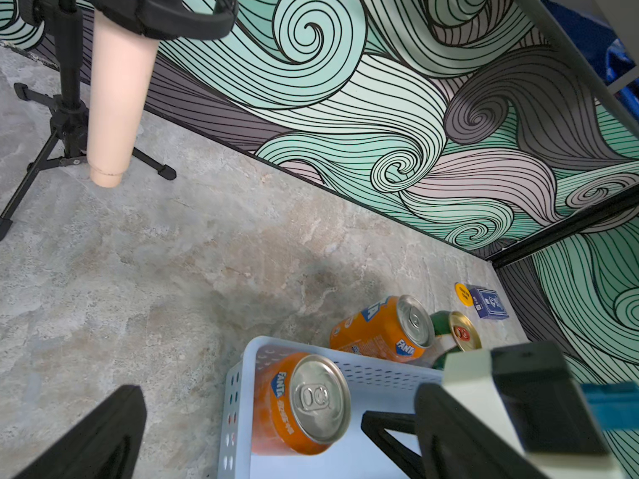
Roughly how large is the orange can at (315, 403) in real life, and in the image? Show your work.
True size ≈ 7.2 cm
Edge pixels: (254, 403), (349, 403)
Size in pixels = 349 - 254 = 95 px
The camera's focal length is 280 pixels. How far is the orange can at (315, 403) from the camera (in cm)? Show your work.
Depth = focal length × true size / size in pixels = 280 × 7.2 / 95 = 21.2 cm
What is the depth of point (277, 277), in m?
0.387
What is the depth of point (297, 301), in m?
0.383
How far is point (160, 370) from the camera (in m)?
0.265
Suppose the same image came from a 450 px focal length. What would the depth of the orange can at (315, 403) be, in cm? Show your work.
Depth = focal length × true size / size in pixels = 450 × 7.2 / 95 = 34.1 cm
